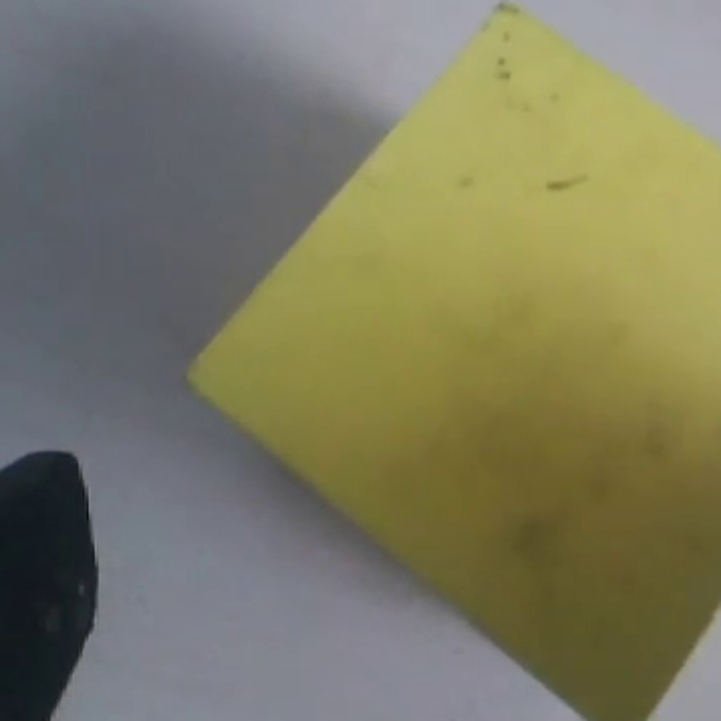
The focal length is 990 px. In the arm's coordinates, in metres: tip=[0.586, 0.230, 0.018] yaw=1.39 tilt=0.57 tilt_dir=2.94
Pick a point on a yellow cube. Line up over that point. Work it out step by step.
Yellow cube: at (558, 351)
Going straight down, the gripper lands at: (486, 519)
Error right in the picture ≈ 0.007 m
Error up in the picture ≈ 0.019 m
Picture right, in the arm's axes = (cos(yaw), sin(yaw)) = (cos(1.39), sin(1.39)) = (0.180, 0.984)
Picture up, in the arm's axes = (-sin(yaw), cos(yaw)) = (-0.984, 0.180)
Move = error right × picture right + error up × picture up = 0.007 × (0.180, 0.984) + 0.019 × (-0.984, 0.180) = (-0.017, 0.010) m
New position = tip + move = (0.586, 0.230) + (-0.017, 0.010) = (0.569, 0.240) m
Distance to move = √((-0.017)² + 0.010²) = 0.01972 m
Lined up already (within 0.02 m)? 0.01972 < 0.02, so yes
